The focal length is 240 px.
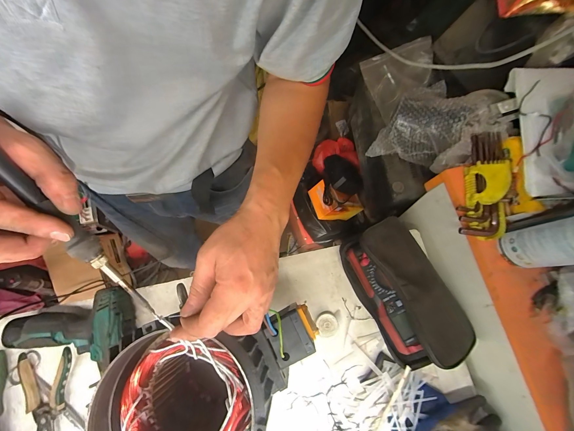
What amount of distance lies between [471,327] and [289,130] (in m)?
0.43

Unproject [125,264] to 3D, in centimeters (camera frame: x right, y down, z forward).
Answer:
(-68.3, 20.9, 103.5)

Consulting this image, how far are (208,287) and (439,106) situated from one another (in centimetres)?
46.2

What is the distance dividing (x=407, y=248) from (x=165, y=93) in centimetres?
42.3

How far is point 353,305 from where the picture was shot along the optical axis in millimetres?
444

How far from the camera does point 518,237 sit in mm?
326

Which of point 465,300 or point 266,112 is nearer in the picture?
point 266,112

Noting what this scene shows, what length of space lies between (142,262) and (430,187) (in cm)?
115.4

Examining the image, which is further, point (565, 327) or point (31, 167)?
point (565, 327)

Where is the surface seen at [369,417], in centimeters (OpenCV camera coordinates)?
(13.3, 32.3, 39.3)

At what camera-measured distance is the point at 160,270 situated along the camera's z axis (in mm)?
1241

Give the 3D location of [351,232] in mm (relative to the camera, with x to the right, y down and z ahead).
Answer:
(264, 69, 1005)

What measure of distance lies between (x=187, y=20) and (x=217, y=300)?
9.07 inches

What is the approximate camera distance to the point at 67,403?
1.367ft

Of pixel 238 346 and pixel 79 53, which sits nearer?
pixel 79 53

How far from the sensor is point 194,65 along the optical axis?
251mm

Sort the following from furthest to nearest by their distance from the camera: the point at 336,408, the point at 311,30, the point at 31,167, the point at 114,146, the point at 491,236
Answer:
the point at 336,408
the point at 491,236
the point at 114,146
the point at 311,30
the point at 31,167

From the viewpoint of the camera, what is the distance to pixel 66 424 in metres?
0.41

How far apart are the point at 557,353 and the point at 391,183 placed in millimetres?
349

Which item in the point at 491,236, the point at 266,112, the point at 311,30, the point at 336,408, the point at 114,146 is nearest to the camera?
the point at 311,30

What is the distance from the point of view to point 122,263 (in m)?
1.03

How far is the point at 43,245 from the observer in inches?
7.72

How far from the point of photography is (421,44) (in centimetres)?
55.1
